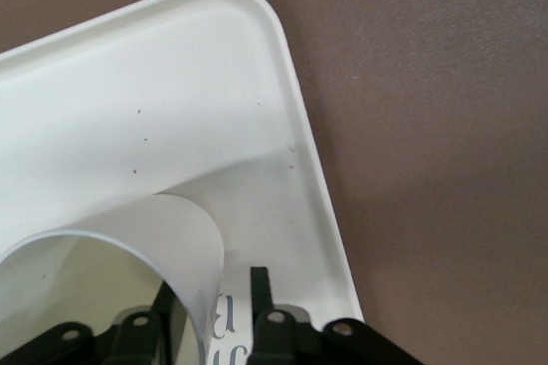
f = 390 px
(1) Say the move that gets the fingers lined up with the tray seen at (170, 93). Roughly is fine. Spell it out.
Solution: Left: twenty-four millimetres, then up: eighty-three millimetres.
(2) Along the gripper's pointing direction, would the tray lie beyond a 70 millimetres advance? True or false?
Solution: False.
